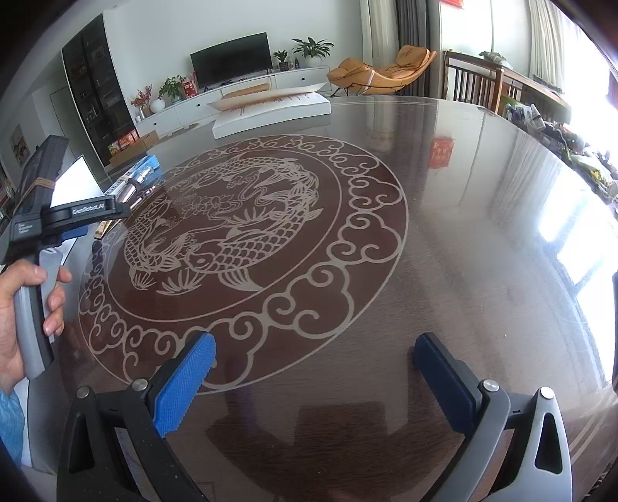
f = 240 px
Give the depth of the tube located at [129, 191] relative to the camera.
Approx. 254 mm
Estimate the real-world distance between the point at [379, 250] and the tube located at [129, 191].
Approx. 336 mm
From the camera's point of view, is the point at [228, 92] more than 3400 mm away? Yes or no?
No
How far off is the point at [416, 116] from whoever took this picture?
Approx. 329 mm
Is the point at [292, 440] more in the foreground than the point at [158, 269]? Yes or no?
Yes
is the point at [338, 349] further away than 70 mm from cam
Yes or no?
Yes
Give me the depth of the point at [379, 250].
Approx. 154 mm
